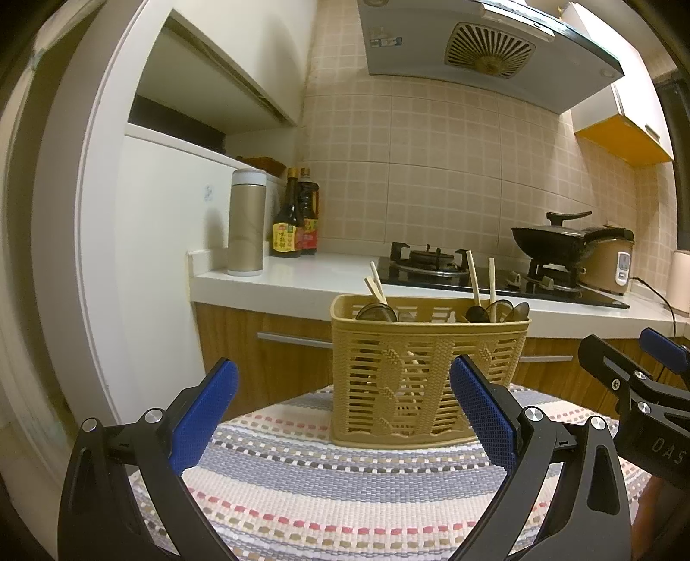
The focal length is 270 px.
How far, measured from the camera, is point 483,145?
2.658 feet

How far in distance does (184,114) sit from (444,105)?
968 mm

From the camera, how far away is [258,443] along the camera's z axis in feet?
0.738

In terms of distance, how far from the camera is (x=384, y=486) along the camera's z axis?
0.183 m

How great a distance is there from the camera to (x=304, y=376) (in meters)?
0.456

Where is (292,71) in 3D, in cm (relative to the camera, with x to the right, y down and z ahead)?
(-18.8, -77.4, 71.0)

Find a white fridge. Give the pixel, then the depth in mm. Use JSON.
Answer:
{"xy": [155, 241], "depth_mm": 345}

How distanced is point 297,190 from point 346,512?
2.736 feet

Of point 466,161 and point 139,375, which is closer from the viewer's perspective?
point 139,375

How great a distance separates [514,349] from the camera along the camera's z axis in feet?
0.671

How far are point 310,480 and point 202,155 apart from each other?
21.69 inches

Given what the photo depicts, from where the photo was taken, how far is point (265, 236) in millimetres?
762

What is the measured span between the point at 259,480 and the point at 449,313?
250 millimetres

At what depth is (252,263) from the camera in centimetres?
47.2

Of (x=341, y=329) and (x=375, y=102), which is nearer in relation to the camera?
(x=341, y=329)

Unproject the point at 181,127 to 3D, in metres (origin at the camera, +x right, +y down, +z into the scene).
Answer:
(-0.567, -0.551, 0.665)

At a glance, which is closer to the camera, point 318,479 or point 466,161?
point 318,479

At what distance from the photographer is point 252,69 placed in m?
0.490
